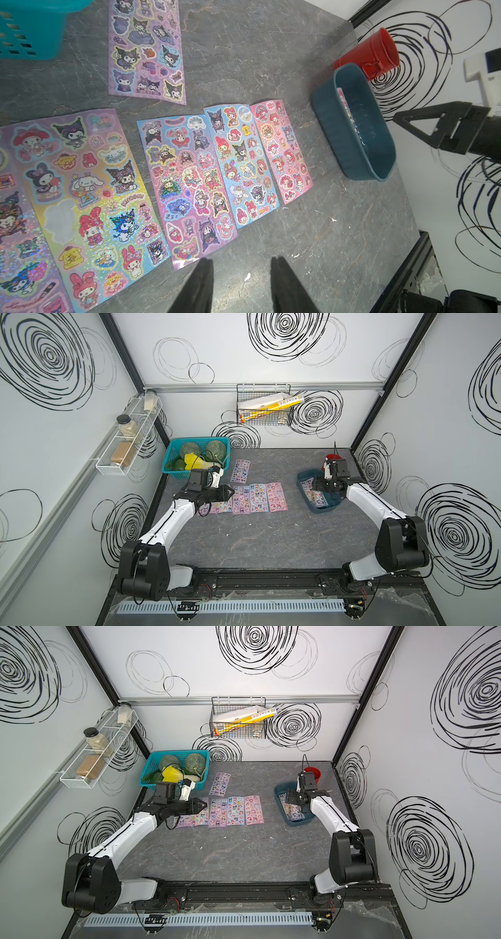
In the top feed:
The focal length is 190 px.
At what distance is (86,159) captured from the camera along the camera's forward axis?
180 mm

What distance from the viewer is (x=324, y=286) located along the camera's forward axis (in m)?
0.337

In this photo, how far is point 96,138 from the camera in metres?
0.189

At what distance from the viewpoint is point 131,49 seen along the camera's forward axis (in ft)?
0.758

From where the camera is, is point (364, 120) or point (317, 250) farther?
point (364, 120)

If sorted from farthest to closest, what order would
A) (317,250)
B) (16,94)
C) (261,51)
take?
1. (261,51)
2. (317,250)
3. (16,94)

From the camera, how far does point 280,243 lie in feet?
0.988

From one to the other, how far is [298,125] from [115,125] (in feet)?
1.030

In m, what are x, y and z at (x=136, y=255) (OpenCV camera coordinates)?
(-0.117, 0.095, 0.186)

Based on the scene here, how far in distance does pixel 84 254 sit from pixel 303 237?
299 mm

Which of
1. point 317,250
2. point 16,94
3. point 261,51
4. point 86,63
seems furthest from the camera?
point 261,51

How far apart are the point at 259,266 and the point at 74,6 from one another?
1.023 feet

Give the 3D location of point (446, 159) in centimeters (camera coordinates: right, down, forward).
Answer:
(58.9, 0.9, 60.0)

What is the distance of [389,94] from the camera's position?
0.683 m

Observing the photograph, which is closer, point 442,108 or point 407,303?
point 442,108

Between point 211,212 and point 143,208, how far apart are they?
0.262ft

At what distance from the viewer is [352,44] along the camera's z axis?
64.7cm

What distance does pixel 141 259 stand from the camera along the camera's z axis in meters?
0.188

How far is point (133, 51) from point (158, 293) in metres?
0.267

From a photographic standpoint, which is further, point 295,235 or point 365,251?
point 365,251

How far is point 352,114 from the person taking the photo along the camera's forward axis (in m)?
0.512

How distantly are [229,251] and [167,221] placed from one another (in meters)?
0.091

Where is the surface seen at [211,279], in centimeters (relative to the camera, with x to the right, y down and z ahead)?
(-1.9, 5.3, 8.6)
